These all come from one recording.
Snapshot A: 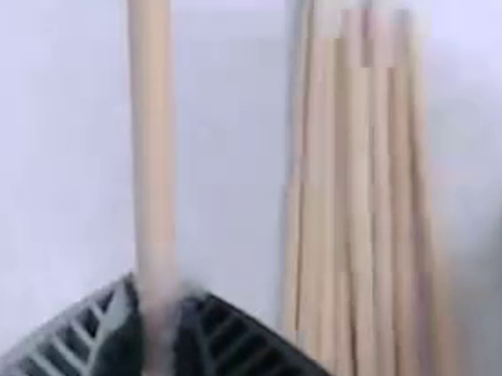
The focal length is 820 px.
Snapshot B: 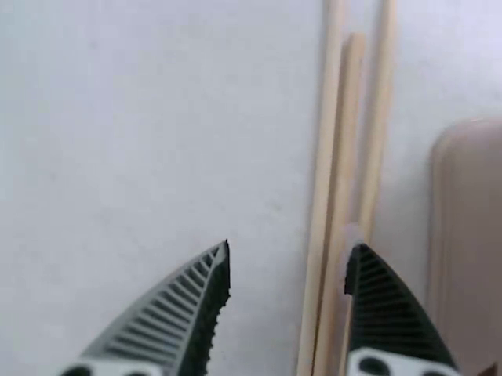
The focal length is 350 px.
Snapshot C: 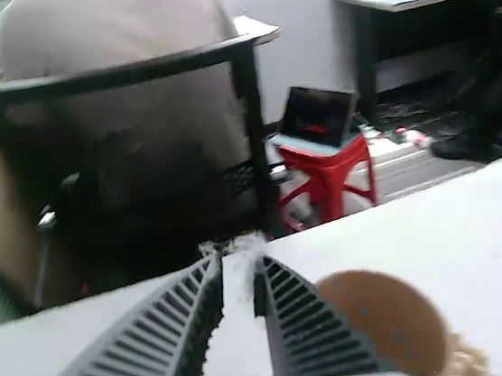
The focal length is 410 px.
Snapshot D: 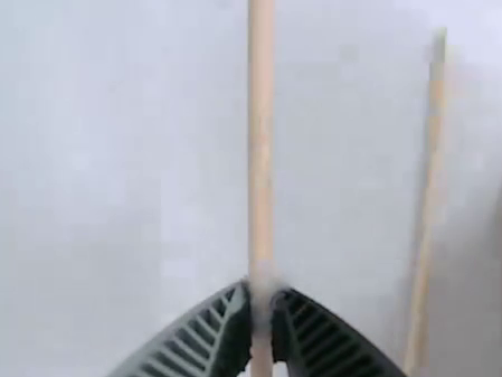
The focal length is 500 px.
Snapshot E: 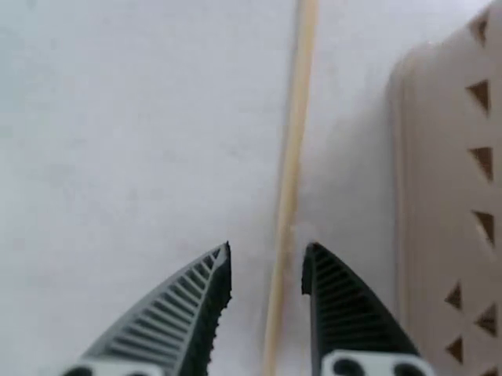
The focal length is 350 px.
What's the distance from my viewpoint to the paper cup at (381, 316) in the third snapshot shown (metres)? 0.237
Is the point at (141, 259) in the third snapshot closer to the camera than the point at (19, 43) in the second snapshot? no
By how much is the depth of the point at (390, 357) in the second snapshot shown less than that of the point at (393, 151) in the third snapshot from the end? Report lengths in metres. 1.948
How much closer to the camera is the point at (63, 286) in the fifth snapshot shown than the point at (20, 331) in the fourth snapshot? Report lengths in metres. 0.070
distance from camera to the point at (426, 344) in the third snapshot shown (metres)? 0.215
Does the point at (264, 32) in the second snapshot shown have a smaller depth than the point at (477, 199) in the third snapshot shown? yes
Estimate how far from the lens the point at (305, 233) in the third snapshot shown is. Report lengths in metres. 0.533
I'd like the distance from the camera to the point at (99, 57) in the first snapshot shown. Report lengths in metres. 0.266
